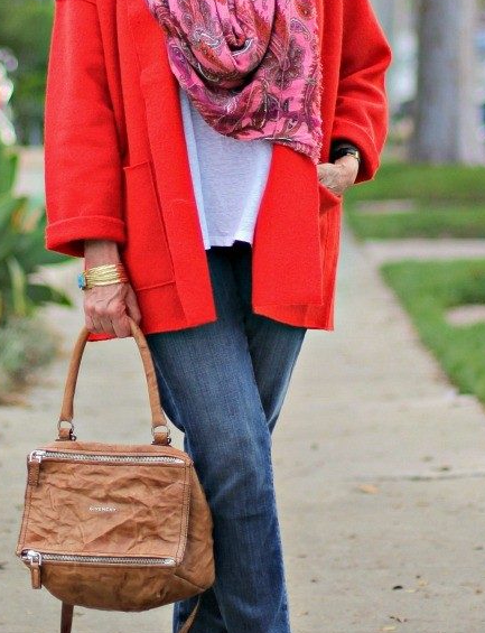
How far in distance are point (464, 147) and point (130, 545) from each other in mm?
15429

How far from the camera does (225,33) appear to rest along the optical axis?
3055mm

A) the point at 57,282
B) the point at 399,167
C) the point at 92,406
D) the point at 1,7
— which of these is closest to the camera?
the point at 92,406

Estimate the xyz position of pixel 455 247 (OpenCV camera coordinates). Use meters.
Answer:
(1.60, -0.52, 12.19)

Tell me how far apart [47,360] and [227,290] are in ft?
16.3

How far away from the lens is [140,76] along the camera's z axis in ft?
10.3

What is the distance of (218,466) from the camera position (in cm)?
318

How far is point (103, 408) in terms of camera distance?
22.9ft

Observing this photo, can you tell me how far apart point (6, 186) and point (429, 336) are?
228 centimetres

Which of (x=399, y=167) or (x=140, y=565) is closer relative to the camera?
(x=140, y=565)

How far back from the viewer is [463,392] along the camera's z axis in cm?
710

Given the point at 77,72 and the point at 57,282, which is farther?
the point at 57,282

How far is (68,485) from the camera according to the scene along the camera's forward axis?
10.3 ft

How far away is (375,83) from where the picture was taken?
3.46 m

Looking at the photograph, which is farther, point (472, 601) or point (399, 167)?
point (399, 167)

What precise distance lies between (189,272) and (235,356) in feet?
0.67

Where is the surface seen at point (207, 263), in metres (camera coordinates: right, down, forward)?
(-0.07, -0.10, 3.14)

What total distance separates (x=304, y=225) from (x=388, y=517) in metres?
2.31

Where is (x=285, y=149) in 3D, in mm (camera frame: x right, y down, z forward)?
(83, -324, 3144)

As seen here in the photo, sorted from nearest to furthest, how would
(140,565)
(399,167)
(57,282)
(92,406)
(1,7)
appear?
(140,565) < (92,406) < (57,282) < (399,167) < (1,7)

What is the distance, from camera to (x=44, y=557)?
3.09 meters

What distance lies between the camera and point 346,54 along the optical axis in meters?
3.45

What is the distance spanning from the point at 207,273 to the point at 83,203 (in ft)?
0.91
